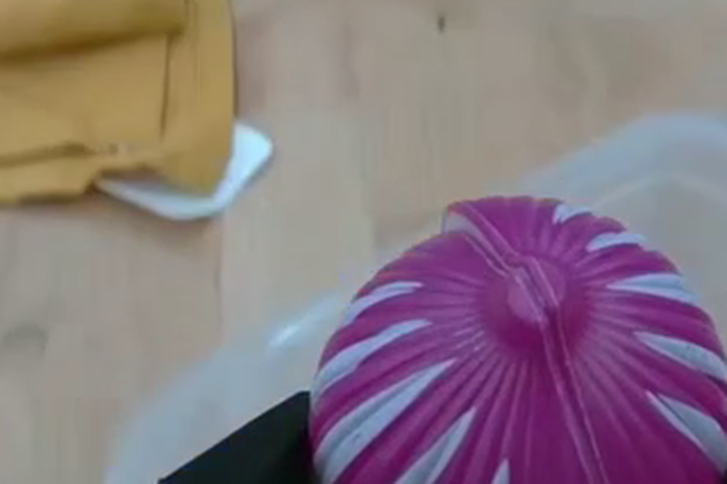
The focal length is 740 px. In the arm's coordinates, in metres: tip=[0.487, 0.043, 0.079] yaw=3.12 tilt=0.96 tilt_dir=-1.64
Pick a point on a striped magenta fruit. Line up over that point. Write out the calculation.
Striped magenta fruit: at (525, 410)
Where the gripper would land: (521, 433)
Gap right in the picture ≈ -0.003 m
Gap up in the picture ≈ -0.011 m (measured parallel to the ground, though from here the point appears above the landing spot)
Picture right, in the arm's axes = (cos(yaw), sin(yaw)) = (cos(3.12), sin(3.12)) = (-1.000, 0.022)
Picture up, in the arm's axes = (-sin(yaw), cos(yaw)) = (-0.022, -1.000)
Move = gap right * picture right + gap up * picture up = -0.003 * (-1.000, 0.022) + (-0.011) * (-0.022, -1.000) = (0.003, 0.011) m
Goal = tip + move = (0.487, 0.043) + (0.003, 0.011) = (0.490, 0.054) m
Distance to move = sqrt(0.003^2 + 0.011^2) = 0.011 m
Already lined up (within 0.02 m)? 0.011 < 0.02, so yes
